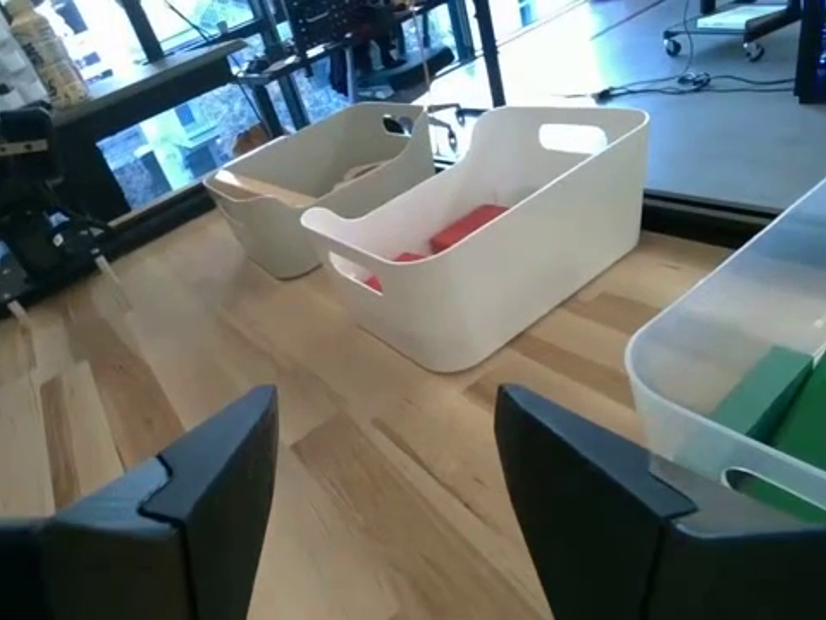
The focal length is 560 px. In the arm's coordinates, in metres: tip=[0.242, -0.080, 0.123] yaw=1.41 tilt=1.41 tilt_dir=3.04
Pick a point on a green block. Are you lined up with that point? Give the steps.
Green block: pixel (752, 407)
Going straight down, the gripper lands: below the image
Gap right in the image ≈ 0.119 m
Gap up in the image ≈ 0.083 m
Image right, in the arm's axes = (cos(yaw), sin(yaw)) = (cos(1.41), sin(1.41)) = (0.160, 0.987)
Image up, in the arm's axes = (-sin(yaw), cos(yaw)) = (-0.987, 0.160)
Move = gap right × image right + gap up × image up = 0.119 × (0.160, 0.987) + 0.083 × (-0.987, 0.160) = (-0.063, 0.131) m
Target = tip + move = (0.242, -0.080) + (-0.063, 0.131) = (0.179, 0.051) m
Length of the move = √((-0.063)² + 0.131²) = 0.145 m
Lined up (within 0.02 m)? 0.145 ≥ 0.02, so no
